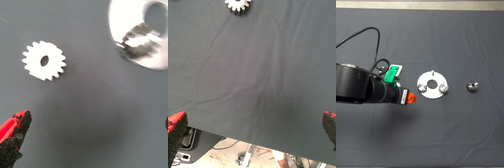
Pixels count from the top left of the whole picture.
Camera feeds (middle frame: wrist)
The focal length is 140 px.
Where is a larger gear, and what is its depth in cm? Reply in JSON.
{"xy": [237, 1], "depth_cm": 26.5}
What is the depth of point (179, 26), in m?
0.30
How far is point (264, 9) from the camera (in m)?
0.30
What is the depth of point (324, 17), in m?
0.30
